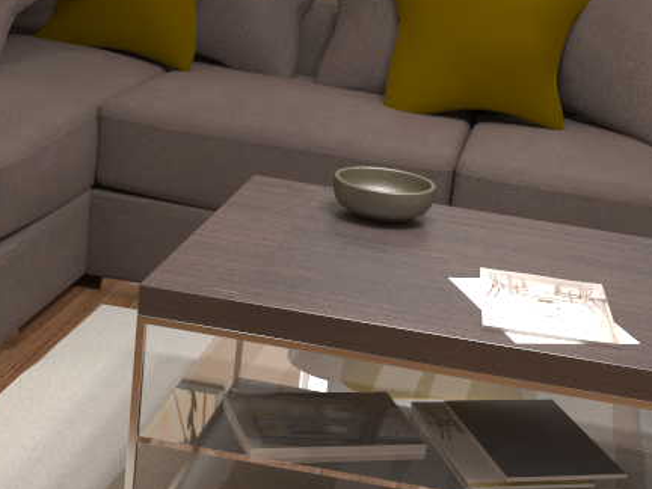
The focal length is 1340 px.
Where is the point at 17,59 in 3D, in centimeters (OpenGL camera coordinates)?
(-90, 54, -397)

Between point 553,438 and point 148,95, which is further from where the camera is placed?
point 148,95

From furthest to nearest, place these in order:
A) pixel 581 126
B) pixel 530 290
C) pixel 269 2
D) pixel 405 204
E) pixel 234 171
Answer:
pixel 269 2 > pixel 581 126 > pixel 234 171 > pixel 405 204 > pixel 530 290

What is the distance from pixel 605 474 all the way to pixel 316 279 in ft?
2.09

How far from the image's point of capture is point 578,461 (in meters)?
2.45

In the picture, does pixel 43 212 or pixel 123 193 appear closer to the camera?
pixel 43 212

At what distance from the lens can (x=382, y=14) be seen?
14.0 feet

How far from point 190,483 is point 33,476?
0.32 m

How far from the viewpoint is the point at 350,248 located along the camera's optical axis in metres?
2.65

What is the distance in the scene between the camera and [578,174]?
3.57 metres

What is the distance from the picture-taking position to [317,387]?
2.70 metres

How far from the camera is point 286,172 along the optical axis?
12.0 feet

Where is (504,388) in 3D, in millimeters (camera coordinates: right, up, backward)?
(378, -305, -2806)

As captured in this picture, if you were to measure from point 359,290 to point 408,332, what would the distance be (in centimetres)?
19

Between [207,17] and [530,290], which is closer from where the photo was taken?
[530,290]

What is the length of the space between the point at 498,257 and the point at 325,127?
111cm

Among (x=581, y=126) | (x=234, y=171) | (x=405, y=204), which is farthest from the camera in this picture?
(x=581, y=126)

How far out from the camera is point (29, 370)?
3.27m

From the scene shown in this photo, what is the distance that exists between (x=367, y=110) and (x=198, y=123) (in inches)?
20.8

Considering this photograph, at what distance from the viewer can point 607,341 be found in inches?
89.6

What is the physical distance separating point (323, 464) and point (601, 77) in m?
2.07

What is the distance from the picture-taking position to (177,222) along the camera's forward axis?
12.3 ft

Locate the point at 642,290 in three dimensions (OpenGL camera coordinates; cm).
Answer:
(62, -9, -261)
